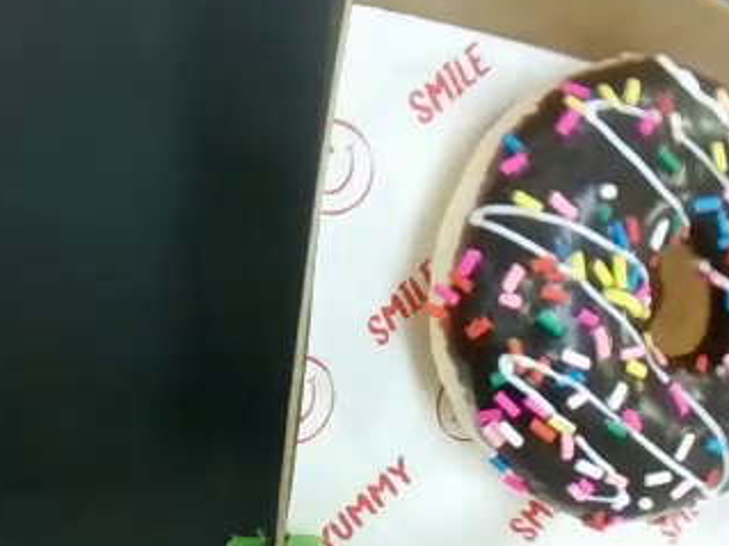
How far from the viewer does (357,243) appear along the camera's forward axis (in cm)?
14.9

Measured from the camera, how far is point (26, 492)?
0.758ft

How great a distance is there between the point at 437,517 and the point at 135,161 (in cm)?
14.5

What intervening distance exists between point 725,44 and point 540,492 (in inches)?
3.86

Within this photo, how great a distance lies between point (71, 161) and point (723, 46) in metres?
0.180

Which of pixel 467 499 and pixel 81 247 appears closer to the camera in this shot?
pixel 467 499

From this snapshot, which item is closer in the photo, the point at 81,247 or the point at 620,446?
the point at 620,446

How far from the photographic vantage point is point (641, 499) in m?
0.141

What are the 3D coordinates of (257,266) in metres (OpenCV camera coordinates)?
(-0.033, -0.002, 0.255)

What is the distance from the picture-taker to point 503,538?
0.158 m

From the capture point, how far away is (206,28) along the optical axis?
0.248 metres

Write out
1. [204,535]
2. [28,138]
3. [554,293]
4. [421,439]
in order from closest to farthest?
1. [554,293]
2. [421,439]
3. [28,138]
4. [204,535]

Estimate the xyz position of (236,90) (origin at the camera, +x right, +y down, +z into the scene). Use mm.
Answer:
(-39, -57, 251)

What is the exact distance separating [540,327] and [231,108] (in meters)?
0.149

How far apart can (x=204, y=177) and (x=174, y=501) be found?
10.2 centimetres

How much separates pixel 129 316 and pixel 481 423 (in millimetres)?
137

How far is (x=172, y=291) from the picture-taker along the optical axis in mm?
246

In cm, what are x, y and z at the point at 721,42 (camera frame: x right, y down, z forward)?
(7.5, -4.8, 15.6)

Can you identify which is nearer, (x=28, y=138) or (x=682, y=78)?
(x=682, y=78)

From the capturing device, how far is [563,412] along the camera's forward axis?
13.5 cm

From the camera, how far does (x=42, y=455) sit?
23.3 cm

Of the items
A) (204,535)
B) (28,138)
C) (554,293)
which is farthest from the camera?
(204,535)

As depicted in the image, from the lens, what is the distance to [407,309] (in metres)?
0.151
